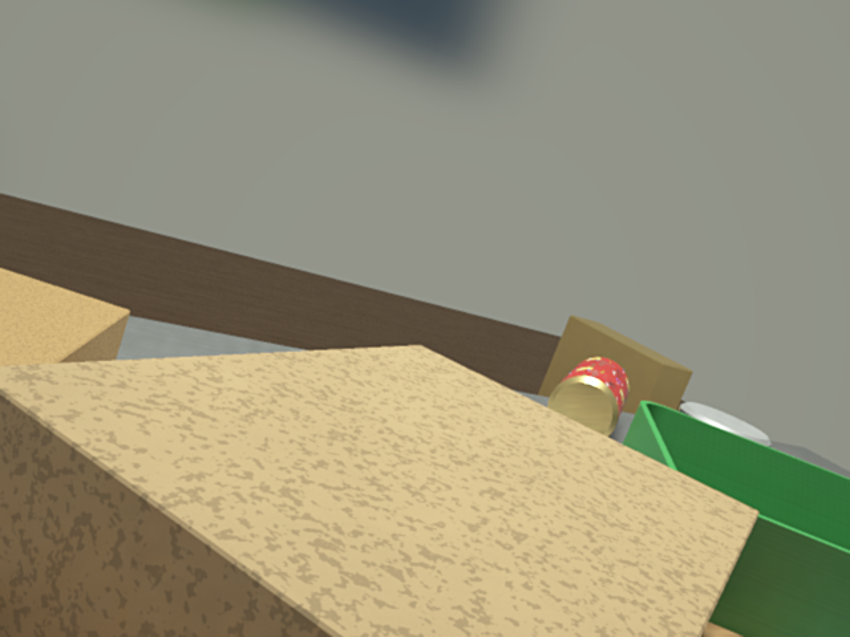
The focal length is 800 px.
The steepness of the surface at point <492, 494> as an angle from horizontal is 0°.
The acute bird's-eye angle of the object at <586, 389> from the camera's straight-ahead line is 15°.
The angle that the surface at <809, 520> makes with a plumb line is 0°.
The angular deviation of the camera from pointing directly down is 80°.
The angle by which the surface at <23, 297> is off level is 0°.
